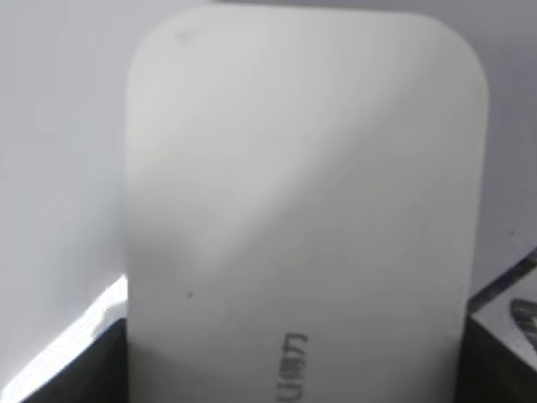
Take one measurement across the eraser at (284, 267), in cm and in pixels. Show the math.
Real size ≈ 5.8 cm
Edges: (128, 267), (471, 267)
Size in pixels = 471 - 128 = 343 px
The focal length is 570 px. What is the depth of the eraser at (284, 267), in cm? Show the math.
Distance = focal length * real size / size in pixels = 570 * 5.8 / 343 = 9.6 cm
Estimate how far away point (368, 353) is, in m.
0.098
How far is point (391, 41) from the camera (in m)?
0.092
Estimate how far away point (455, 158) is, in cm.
9.3
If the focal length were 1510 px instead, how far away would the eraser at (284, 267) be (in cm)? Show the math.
Distance = focal length * real size / size in pixels = 1510 * 5.8 / 343 = 25.5 cm
